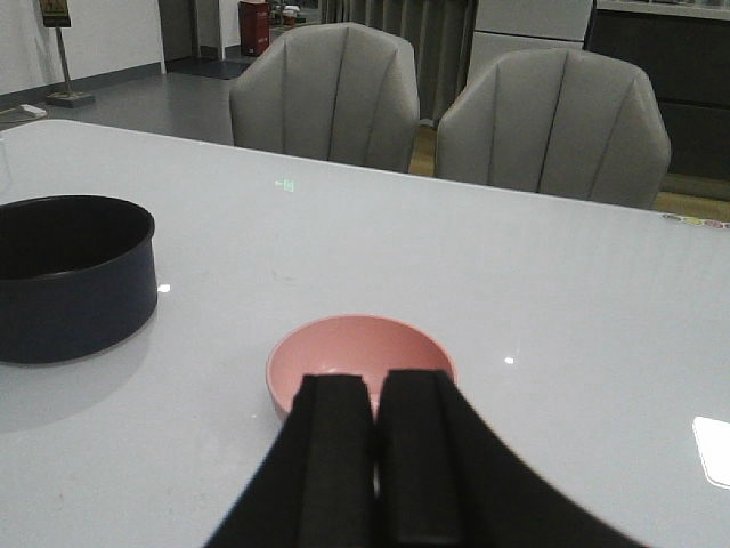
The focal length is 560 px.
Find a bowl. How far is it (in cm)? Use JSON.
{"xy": [359, 360], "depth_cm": 46.2}
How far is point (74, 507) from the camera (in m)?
0.35
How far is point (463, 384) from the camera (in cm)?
48.1
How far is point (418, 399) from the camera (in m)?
0.10
